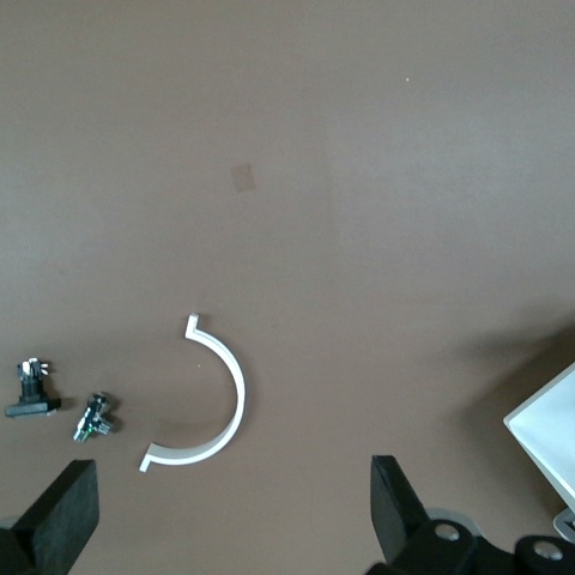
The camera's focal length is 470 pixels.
| measured fingertip distance to the white curved plastic strip at x=241, y=393 | 37.6 cm |
